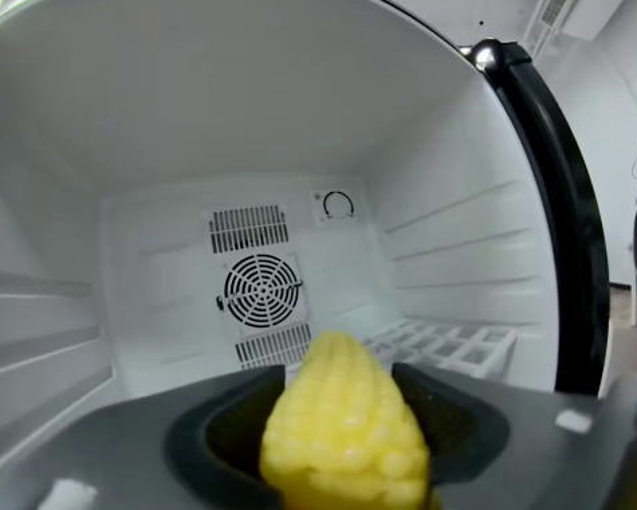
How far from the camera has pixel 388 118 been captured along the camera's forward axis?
0.597ft

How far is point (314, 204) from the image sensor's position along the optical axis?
0.272 m

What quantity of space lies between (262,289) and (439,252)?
0.673 feet

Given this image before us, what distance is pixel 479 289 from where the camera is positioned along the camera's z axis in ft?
0.530

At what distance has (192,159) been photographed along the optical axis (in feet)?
0.596

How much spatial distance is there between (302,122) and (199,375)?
28.3cm

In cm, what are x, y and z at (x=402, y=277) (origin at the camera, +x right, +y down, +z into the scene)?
(11.6, 3.0, 26.1)

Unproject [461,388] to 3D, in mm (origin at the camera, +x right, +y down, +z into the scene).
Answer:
(56, 53, 59)

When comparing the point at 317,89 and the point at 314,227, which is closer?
the point at 317,89

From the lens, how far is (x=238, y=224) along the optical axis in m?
0.232

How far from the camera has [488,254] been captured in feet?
0.494

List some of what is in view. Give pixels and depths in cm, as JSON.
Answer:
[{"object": "fan grille", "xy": [260, 289], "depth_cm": 22.6}, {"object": "corn", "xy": [341, 440], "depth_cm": 6.3}]

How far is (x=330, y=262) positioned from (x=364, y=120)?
173 mm

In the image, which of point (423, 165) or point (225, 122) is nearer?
point (225, 122)

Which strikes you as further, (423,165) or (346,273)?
(346,273)

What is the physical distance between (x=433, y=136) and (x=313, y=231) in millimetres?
182

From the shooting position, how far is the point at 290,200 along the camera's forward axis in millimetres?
260

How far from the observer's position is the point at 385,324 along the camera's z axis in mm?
279
